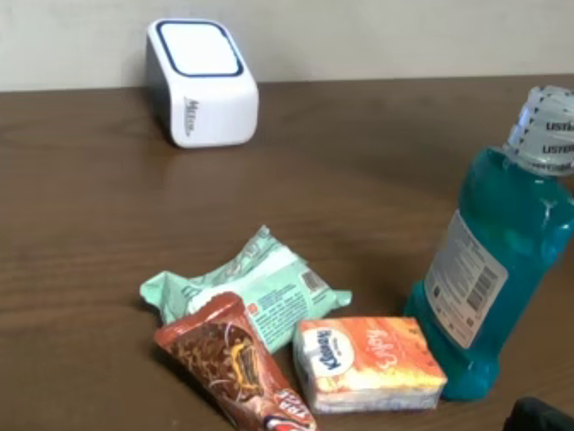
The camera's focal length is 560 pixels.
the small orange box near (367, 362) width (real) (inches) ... 2.1
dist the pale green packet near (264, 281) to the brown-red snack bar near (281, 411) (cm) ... 8.4
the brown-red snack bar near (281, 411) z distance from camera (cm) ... 26.9
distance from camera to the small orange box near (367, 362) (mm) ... 298
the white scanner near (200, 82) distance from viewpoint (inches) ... 19.8
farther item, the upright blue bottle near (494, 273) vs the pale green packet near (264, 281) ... pale green packet
